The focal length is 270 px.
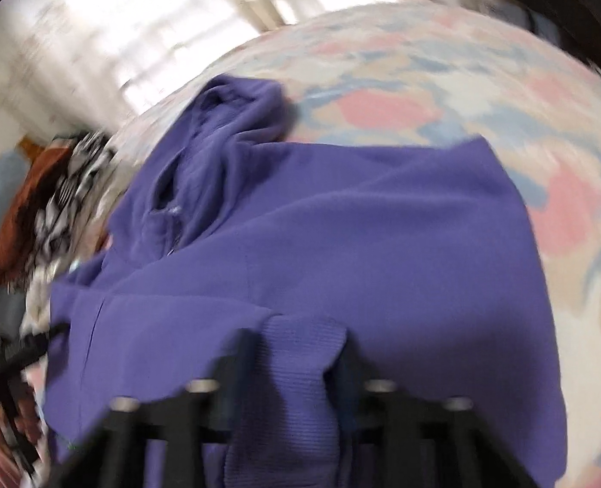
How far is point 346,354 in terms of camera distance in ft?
0.314

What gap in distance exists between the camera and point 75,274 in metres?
0.259

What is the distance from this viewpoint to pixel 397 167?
0.537 ft

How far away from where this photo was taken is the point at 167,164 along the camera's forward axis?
0.274 meters

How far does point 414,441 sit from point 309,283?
0.100 metres

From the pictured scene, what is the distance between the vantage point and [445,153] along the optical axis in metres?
0.140

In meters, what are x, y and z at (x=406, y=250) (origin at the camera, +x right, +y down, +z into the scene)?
(0.054, 0.002, 0.128)

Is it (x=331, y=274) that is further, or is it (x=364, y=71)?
(x=364, y=71)

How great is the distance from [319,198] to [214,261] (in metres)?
0.082

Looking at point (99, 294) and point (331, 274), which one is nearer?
point (331, 274)

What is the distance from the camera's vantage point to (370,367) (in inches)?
3.35

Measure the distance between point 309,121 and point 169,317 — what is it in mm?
228

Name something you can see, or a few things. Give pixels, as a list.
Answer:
- ribbed cuff [289, 410]

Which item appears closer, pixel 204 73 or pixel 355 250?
pixel 355 250

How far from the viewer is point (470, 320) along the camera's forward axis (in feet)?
0.309

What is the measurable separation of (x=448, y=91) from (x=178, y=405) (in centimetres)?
31.3

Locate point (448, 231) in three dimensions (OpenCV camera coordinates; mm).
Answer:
(77, -8, 122)

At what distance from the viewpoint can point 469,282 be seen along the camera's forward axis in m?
0.104
